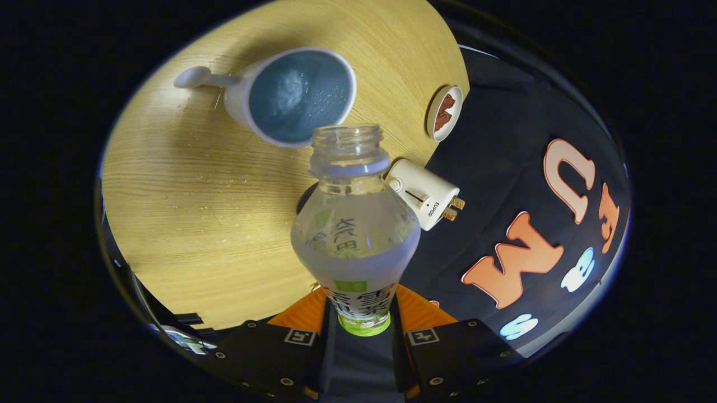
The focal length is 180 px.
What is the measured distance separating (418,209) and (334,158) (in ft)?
1.055

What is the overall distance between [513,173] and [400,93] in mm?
483

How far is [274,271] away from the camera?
13.65 inches

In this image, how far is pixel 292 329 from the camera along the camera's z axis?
6.8 cm

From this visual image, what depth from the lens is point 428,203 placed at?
35.1cm

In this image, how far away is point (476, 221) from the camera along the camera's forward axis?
0.528 meters

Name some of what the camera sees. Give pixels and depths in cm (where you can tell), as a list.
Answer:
- round white coaster (444, 112): 39.7 cm
- round wooden desk (185, 191)
- white appliance plug (424, 193): 35.4 cm
- white cup (291, 95)
- clear plastic juice bottle (355, 235)

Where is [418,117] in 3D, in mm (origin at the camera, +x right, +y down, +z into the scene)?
(132, -251, 378)

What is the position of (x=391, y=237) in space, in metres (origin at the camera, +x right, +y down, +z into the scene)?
(0.011, 0.012, 0.068)

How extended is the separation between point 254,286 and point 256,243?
155 millimetres

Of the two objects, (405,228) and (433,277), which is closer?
(405,228)

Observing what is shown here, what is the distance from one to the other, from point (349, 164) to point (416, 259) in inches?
25.55

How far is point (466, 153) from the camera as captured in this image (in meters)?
0.543

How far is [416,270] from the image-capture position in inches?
24.86

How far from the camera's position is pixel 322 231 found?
0.221 feet

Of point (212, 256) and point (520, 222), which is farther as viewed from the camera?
point (520, 222)

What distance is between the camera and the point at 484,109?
48.5cm

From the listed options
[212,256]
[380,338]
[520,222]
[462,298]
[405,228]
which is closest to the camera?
[405,228]
